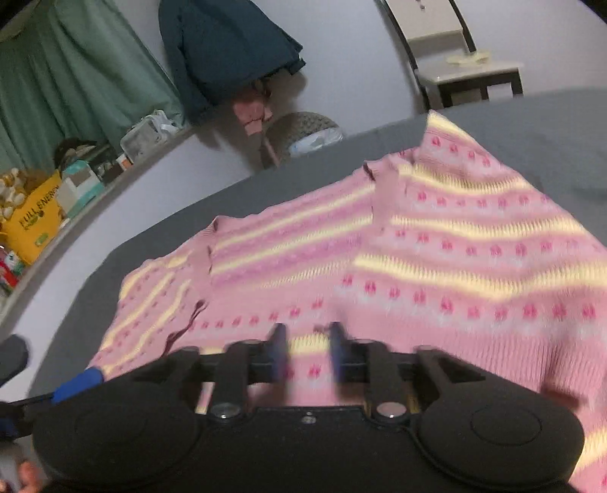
Range to point (369,66)?
Answer:
about 46.2 inches
Give the depth of point (419,211) relative to the camera.
Answer:
about 7.8 inches
So how far away from us is point (212,160) in this picture?
Answer:
about 50.0 inches
Depth to point (187,185), please.
Answer:
about 42.6 inches
